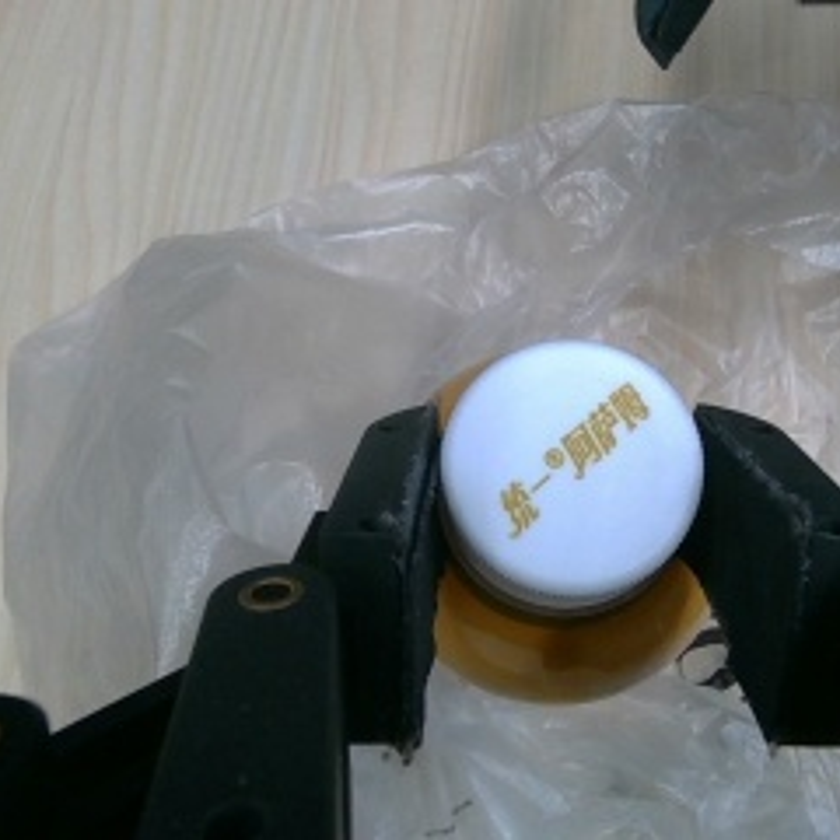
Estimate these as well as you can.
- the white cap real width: 30mm.
